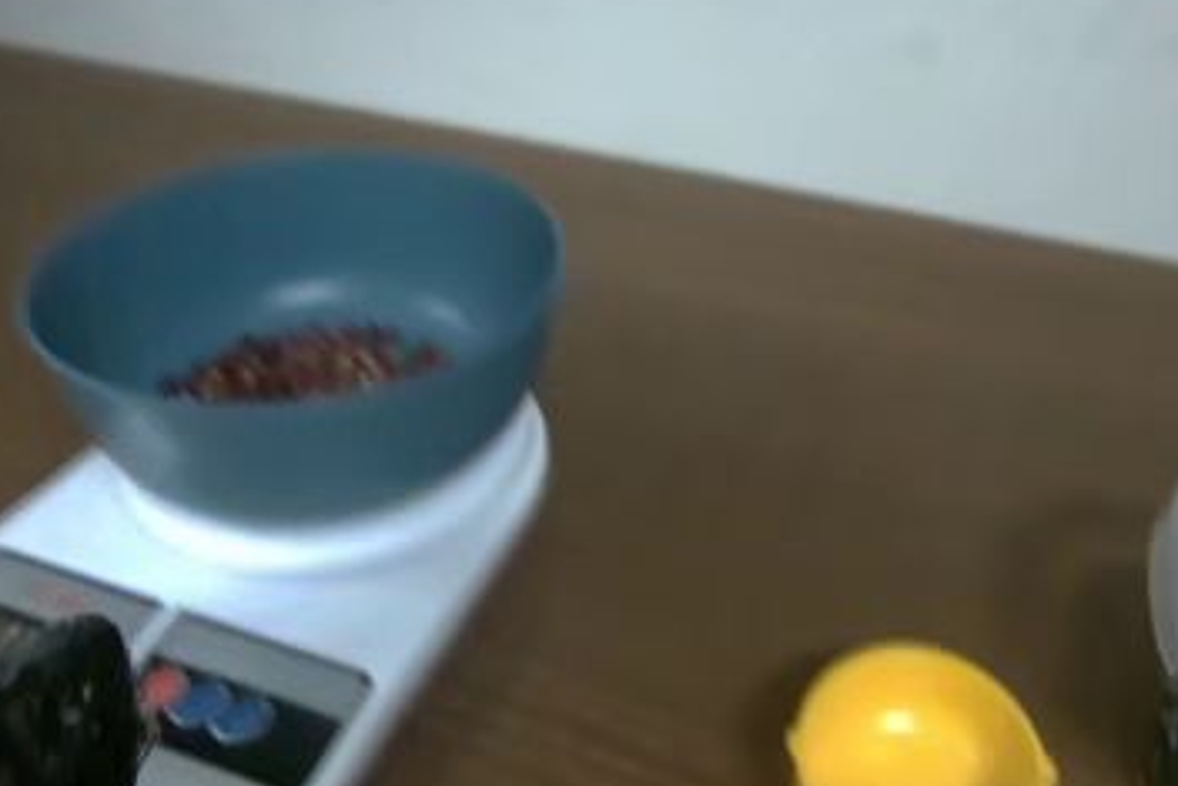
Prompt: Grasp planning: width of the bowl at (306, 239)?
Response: About 152 millimetres

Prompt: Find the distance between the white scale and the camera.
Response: About 322 millimetres

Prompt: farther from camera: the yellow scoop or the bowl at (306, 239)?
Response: The bowl

